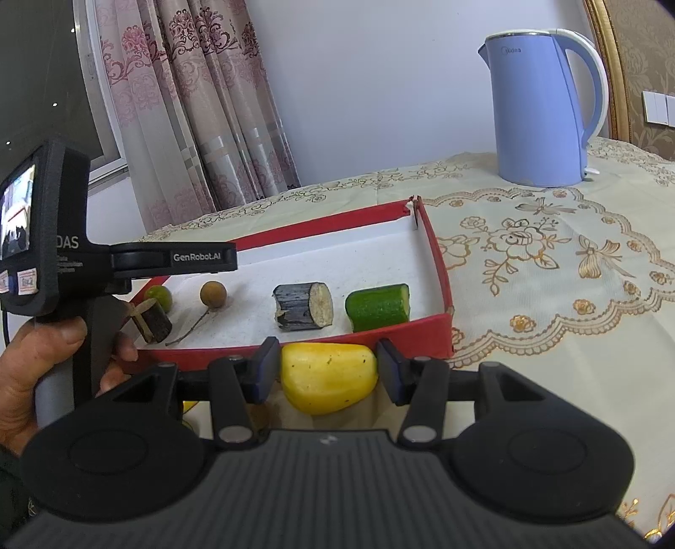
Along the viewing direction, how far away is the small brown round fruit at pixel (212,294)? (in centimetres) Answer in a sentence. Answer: Relative to the camera, the small brown round fruit at pixel (212,294) sits at a depth of 29.3 cm.
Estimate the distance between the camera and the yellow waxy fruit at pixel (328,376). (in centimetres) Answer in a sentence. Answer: The yellow waxy fruit at pixel (328,376) lies at roughly 11.9 cm from the camera.
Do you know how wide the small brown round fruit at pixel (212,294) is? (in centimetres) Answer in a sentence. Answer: For the small brown round fruit at pixel (212,294), the width is 2.9 cm.
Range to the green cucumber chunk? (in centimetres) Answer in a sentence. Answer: The green cucumber chunk lies at roughly 18.6 cm from the camera.
